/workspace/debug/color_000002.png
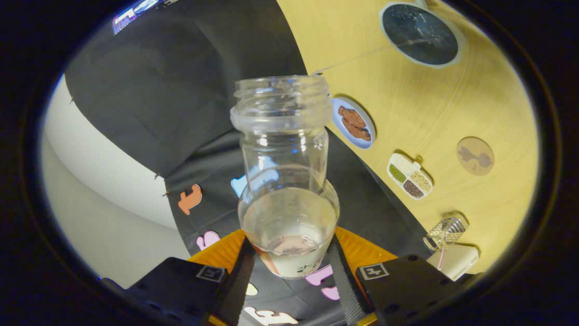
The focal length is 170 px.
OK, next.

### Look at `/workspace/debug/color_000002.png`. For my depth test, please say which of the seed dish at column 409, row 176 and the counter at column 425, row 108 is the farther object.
the seed dish

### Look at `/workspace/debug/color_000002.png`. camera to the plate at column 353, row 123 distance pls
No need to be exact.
484 mm

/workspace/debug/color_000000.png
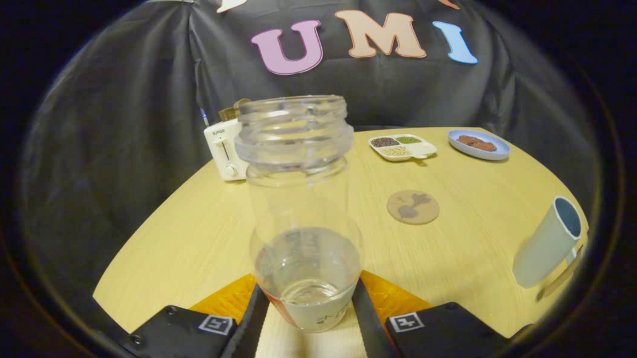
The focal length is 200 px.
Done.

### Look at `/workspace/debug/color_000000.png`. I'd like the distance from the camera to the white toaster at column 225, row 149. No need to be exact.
400 mm

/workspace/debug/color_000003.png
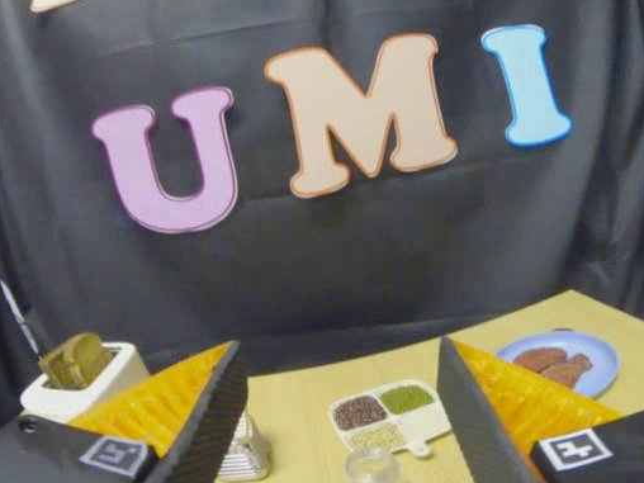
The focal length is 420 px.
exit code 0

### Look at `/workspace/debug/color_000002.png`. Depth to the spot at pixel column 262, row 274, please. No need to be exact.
690 mm

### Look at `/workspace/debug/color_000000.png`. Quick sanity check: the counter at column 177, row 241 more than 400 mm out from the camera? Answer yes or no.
no

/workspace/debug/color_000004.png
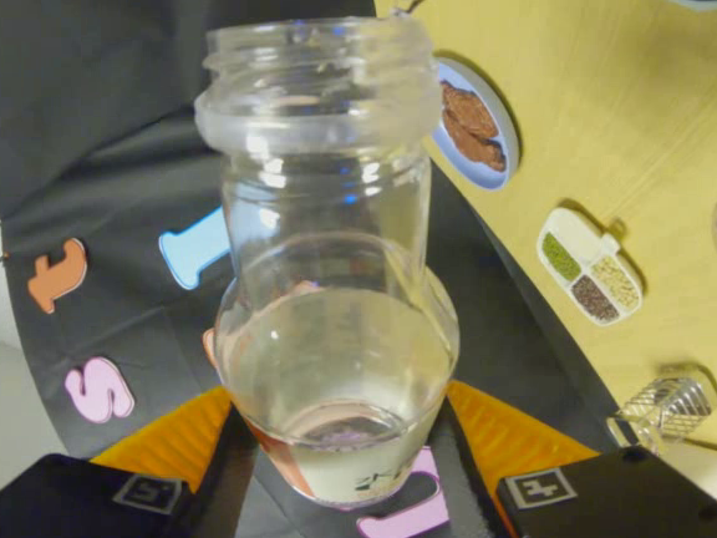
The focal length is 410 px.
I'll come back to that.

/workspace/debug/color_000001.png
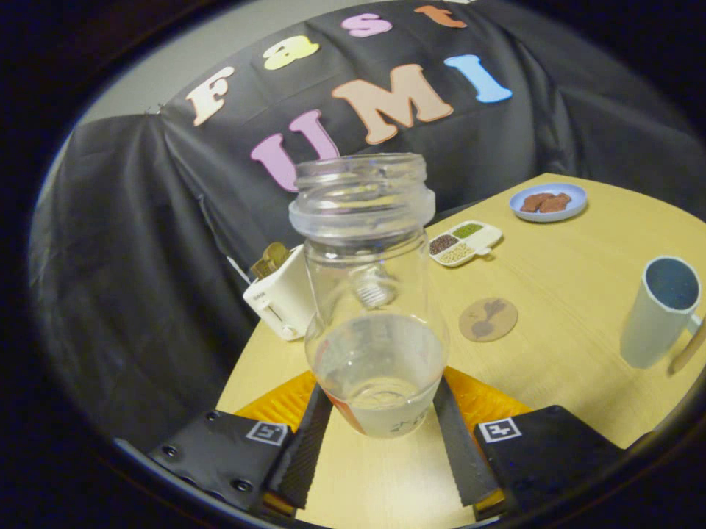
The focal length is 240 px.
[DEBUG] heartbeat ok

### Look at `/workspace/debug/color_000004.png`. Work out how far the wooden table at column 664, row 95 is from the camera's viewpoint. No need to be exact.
197 mm

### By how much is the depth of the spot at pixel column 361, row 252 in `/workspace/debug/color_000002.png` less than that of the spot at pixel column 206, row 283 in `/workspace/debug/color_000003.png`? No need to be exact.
685 mm

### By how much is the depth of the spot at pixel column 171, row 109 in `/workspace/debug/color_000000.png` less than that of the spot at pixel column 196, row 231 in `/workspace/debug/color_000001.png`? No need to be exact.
165 mm

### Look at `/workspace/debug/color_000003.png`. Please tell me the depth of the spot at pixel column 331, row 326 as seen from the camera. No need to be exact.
824 mm

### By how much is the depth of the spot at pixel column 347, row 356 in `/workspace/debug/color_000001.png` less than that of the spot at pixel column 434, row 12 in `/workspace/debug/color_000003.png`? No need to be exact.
612 mm

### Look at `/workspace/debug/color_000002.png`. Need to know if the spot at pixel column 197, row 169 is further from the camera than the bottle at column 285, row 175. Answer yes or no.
yes

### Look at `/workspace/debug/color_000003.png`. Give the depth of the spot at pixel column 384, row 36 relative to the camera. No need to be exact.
702 mm

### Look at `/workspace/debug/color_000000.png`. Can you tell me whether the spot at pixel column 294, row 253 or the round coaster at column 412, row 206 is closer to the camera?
the spot at pixel column 294, row 253

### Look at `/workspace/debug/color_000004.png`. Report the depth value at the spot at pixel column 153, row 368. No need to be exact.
846 mm

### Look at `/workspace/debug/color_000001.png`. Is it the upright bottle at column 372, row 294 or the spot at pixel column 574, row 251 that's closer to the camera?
the upright bottle at column 372, row 294

